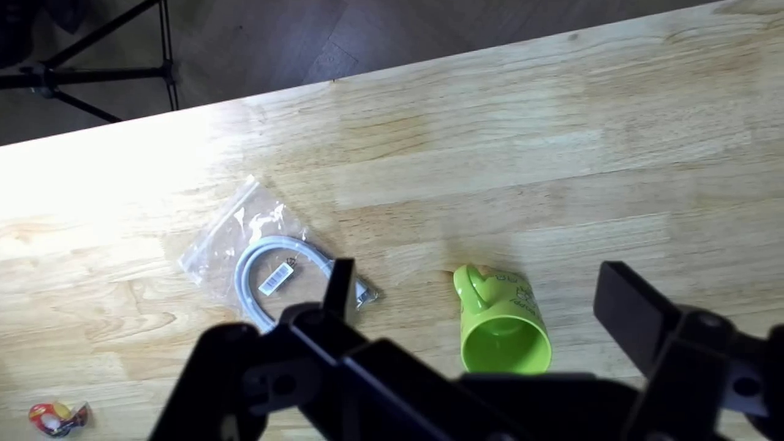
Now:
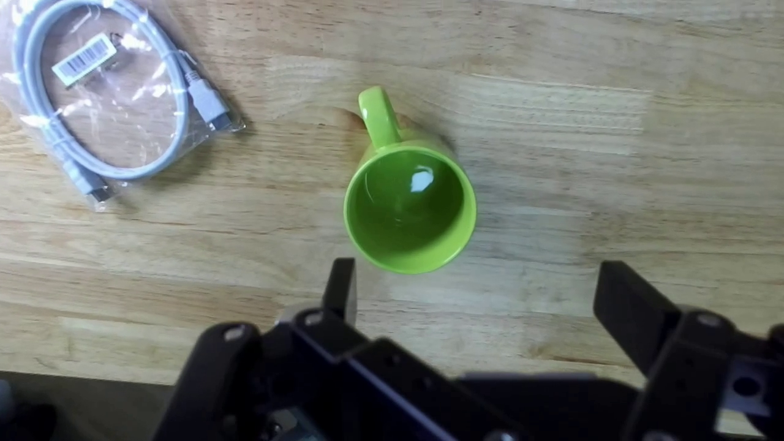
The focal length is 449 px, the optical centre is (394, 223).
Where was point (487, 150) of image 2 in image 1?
[551, 275]
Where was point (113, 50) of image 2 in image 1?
[291, 270]
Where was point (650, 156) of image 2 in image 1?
[681, 254]
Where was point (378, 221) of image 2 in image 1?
[484, 345]
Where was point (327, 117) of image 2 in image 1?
[431, 277]
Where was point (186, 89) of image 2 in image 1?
hidden
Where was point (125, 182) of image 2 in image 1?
hidden
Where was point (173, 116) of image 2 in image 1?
hidden
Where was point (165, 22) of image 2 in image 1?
[317, 245]
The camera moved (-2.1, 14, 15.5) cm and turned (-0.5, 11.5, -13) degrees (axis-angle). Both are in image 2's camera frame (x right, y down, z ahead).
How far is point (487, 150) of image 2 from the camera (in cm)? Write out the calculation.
In image 1: (551, 275)
Lens distortion: small
With the camera's turn undone = (551, 275) rotated by (0.5, -11.5, 13) degrees = (442, 291)
Shift in y = 291 - 150 = 141 px
Pixels from centre = 291 - 223 = 68 px
Depth = (focal length * move down - pixels from centre * move ahead) / shift = (449 * 14 - 68 * 15.5) / 141 = (6286 - 1054) / 141 = 5232 / 141 = 37.1 cm
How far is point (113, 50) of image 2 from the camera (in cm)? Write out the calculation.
In image 1: (291, 270)
Lens distortion: small
With the camera's turn undone = (291, 270) rotated by (0.5, -11.5, 13) degrees = (183, 233)
Shift in y = 233 - 50 = 183 px
Pixels from centre = 233 - 223 = 10 px
Depth = (focal length * move down - pixels from centre * move ahead) / shift = (449 * 14 - 10 * 15.5) / 183 = (6286 - 155) / 183 = 6131 / 183 = 33.5 cm
